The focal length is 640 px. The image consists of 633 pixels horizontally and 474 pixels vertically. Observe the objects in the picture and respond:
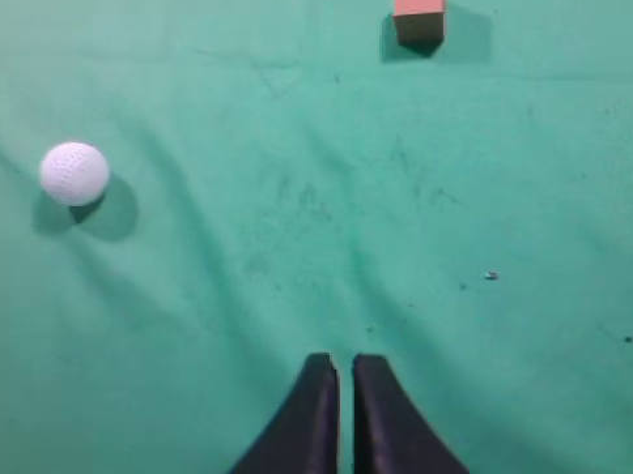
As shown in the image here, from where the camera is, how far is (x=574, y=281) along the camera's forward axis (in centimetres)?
34.7

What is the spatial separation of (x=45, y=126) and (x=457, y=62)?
0.288 m

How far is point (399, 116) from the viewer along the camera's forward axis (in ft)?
1.311

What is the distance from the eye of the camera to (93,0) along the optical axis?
1.592 feet

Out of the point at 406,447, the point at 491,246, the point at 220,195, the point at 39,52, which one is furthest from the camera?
the point at 39,52

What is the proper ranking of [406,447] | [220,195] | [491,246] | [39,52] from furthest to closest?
[39,52] → [220,195] → [491,246] → [406,447]

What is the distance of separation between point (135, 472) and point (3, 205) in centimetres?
20.4

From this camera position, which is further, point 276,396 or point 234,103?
point 234,103

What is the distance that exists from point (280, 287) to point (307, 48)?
6.49 inches

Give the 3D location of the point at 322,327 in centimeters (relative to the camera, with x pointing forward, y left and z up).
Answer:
(37.1, -0.3, -5.2)

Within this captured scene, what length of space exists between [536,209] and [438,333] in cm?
9.1

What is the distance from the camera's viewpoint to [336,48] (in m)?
0.425

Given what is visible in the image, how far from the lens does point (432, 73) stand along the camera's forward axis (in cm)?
40.3

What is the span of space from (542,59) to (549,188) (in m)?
0.085

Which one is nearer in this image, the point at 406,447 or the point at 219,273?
the point at 406,447

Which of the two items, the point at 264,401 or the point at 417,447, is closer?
the point at 417,447

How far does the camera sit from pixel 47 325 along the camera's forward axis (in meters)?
0.414

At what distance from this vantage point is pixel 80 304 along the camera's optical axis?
1.354 feet

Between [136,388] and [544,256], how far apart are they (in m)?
0.248

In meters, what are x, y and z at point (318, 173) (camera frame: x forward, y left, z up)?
(0.401, -0.001, 0.040)

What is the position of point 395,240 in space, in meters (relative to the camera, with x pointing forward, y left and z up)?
(0.376, -0.047, -0.002)

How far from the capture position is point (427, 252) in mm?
370

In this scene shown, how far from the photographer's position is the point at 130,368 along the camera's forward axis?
1.286 ft
